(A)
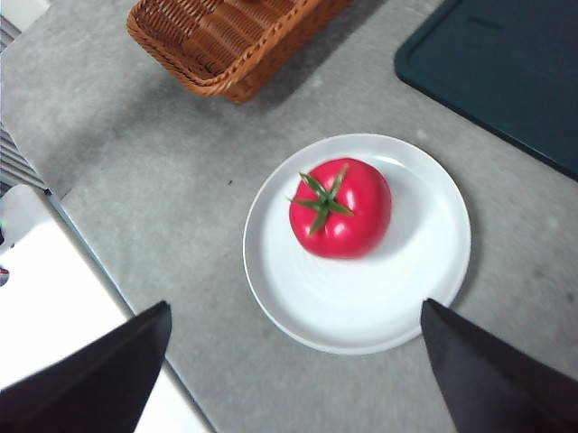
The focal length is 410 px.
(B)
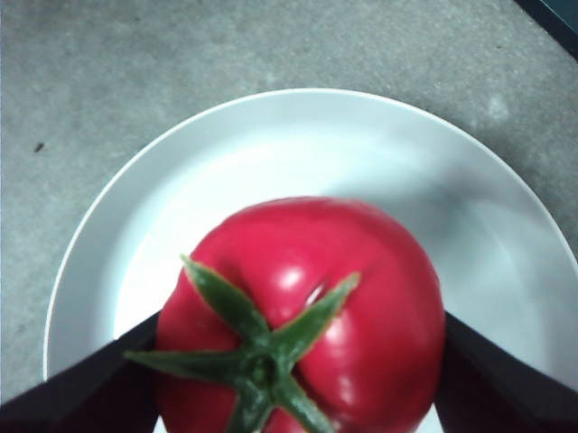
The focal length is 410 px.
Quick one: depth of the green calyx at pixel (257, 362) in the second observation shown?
about 7.8 centimetres

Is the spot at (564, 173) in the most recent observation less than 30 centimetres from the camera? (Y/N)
Y

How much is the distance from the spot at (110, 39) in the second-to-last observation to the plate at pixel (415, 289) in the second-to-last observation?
about 51.9 centimetres

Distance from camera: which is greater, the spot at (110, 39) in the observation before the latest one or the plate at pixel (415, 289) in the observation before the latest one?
the spot at (110, 39) in the observation before the latest one

